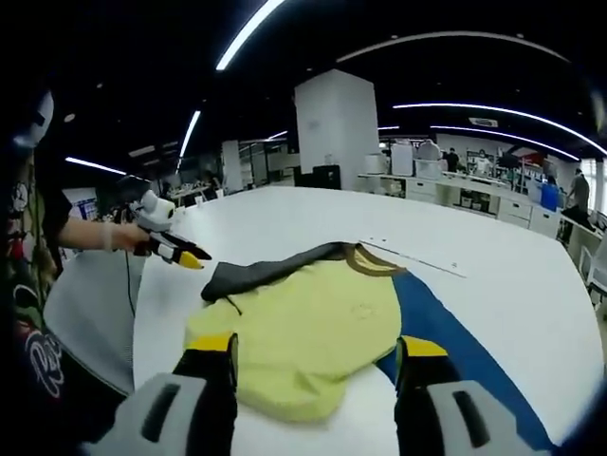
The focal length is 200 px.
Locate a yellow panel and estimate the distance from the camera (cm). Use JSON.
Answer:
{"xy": [313, 328], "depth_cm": 24.6}

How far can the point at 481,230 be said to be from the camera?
52.7cm

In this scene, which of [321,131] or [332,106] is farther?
[321,131]

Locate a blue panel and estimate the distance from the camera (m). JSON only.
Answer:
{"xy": [446, 328], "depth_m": 0.215}

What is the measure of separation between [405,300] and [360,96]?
3.487 metres

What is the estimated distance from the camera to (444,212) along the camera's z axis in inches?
29.40

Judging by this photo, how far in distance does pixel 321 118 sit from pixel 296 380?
3250 mm

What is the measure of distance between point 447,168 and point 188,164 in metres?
7.359

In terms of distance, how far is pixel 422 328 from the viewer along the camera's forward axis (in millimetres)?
225

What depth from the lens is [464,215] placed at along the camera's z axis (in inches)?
27.21

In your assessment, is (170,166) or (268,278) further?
(170,166)

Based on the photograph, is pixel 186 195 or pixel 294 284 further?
pixel 186 195

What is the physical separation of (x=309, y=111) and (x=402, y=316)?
3.411 metres

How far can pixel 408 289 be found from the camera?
30.5cm

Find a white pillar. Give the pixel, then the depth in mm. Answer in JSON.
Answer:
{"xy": [331, 132], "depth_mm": 2646}

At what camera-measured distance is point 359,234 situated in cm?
56.5

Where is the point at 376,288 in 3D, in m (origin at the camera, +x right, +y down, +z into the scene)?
(0.103, 0.076, 0.320)

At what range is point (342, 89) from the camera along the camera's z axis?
7.761ft

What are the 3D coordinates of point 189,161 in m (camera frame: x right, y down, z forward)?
(-3.759, -2.459, 4.760)

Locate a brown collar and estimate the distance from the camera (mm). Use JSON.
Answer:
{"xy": [368, 258], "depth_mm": 414}

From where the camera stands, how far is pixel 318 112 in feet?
8.785
